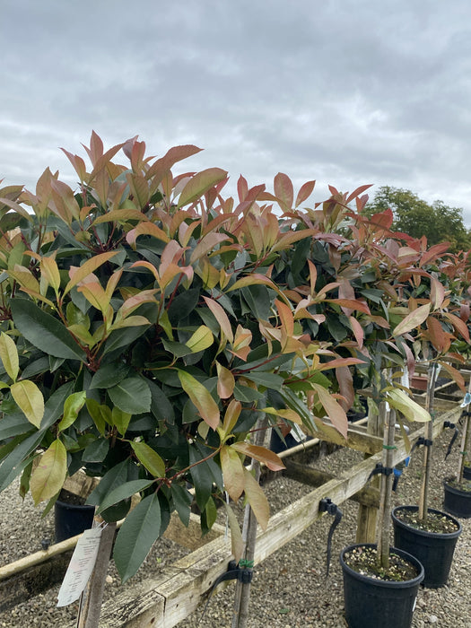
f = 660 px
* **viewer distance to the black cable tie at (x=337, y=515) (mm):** 1902
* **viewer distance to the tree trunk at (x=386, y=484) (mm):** 2118
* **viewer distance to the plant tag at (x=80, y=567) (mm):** 1115
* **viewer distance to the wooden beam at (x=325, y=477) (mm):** 2396
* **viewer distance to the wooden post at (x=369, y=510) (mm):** 2396
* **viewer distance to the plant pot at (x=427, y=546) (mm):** 2323
